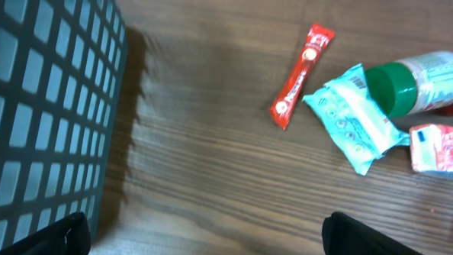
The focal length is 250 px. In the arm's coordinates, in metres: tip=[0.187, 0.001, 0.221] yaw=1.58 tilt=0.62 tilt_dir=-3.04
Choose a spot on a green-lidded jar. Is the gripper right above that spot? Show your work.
Green-lidded jar: pixel (409, 82)
Spot straight below the gripper: (219, 191)
Gap right in the image: about 0.208 m
Gap up in the image: about 0.122 m
Image right, in the arm's axes = (cos(yaw), sin(yaw)) = (cos(1.58), sin(1.58)) = (-0.009, 1.000)
Image up, in the arm's axes = (-sin(yaw), cos(yaw)) = (-1.000, -0.009)
Move = gap right * image right + gap up * image up = 0.208 * (-0.009, 1.000) + 0.122 * (-1.000, -0.009) = (-0.124, 0.207) m
New position = tip + move = (0.187, 0.001) + (-0.124, 0.207) = (0.063, 0.208) m
Distance to move = sqrt((-0.124)^2 + 0.207^2) = 0.241 m
Lined up (within 0.02 m)? 0.241 >= 0.02, so no
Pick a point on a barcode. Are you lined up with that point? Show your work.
Barcode: pixel (357, 80)
Spot straight below the gripper: (219, 191)
Gap right in the image: about 0.169 m
Gap up in the image: about 0.137 m
Image right, in the arm's axes = (cos(yaw), sin(yaw)) = (cos(1.58), sin(1.58)) = (-0.009, 1.000)
Image up, in the arm's axes = (-sin(yaw), cos(yaw)) = (-1.000, -0.009)
Move = gap right * image right + gap up * image up = 0.169 * (-0.009, 1.000) + 0.137 * (-1.000, -0.009) = (-0.139, 0.168) m
New position = tip + move = (0.187, 0.001) + (-0.139, 0.168) = (0.048, 0.169) m
Distance to move = sqrt((-0.139)^2 + 0.168^2) = 0.218 m
Lined up (within 0.02 m)? 0.218 >= 0.02, so no
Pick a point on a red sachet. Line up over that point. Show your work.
Red sachet: pixel (319, 35)
Spot straight below the gripper: (219, 191)
Gap right in the image: about 0.138 m
Gap up in the image: about 0.212 m
Image right, in the arm's axes = (cos(yaw), sin(yaw)) = (cos(1.58), sin(1.58)) = (-0.009, 1.000)
Image up, in the arm's axes = (-sin(yaw), cos(yaw)) = (-1.000, -0.009)
Move = gap right * image right + gap up * image up = 0.138 * (-0.009, 1.000) + 0.212 * (-1.000, -0.009) = (-0.213, 0.136) m
New position = tip + move = (0.187, 0.001) + (-0.213, 0.136) = (-0.026, 0.137) m
Distance to move = sqrt((-0.213)^2 + 0.136^2) = 0.253 m
Lined up already (within 0.02 m)? 0.253 >= 0.02, so no
